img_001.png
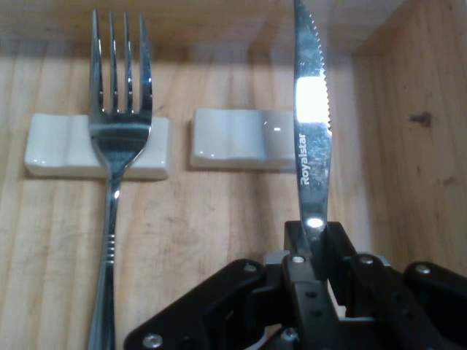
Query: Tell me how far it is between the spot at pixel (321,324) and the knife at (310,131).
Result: about 9.8 centimetres
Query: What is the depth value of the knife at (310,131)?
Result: about 18.2 centimetres
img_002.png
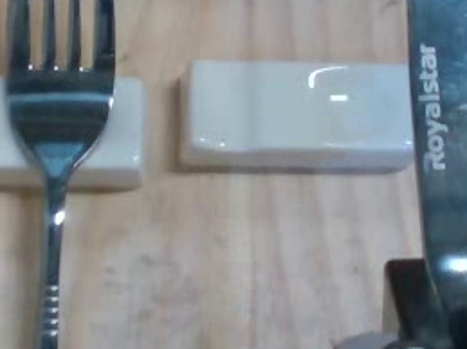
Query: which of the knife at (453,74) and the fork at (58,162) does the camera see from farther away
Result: the fork
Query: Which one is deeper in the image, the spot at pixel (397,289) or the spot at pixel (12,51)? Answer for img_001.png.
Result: the spot at pixel (12,51)
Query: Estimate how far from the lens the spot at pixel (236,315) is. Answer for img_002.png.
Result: about 33.7 centimetres
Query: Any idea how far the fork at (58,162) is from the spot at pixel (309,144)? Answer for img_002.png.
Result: about 7.8 centimetres
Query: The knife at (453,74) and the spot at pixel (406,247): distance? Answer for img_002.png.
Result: about 17.5 centimetres
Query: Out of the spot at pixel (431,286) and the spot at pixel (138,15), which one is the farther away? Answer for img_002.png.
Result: the spot at pixel (138,15)
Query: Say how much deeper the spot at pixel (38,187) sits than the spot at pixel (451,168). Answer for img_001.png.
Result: about 3.5 centimetres
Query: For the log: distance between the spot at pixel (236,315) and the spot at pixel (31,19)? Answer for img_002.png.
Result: about 11.5 centimetres
